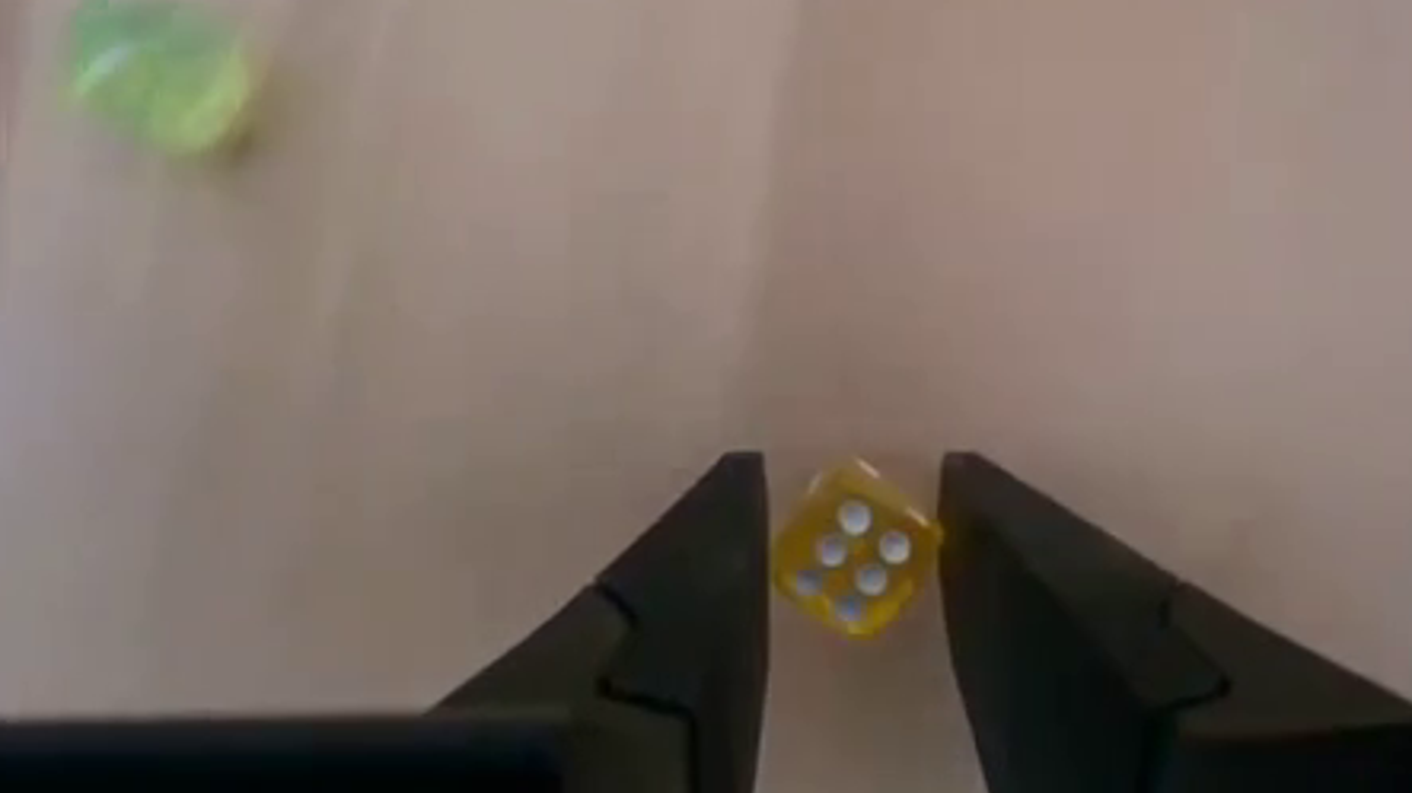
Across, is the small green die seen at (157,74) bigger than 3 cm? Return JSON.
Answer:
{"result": false}
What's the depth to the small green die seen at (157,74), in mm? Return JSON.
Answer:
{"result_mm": 122}
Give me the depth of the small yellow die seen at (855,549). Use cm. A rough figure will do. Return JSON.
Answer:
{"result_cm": 11}
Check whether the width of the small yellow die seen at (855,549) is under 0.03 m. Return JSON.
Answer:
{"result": true}
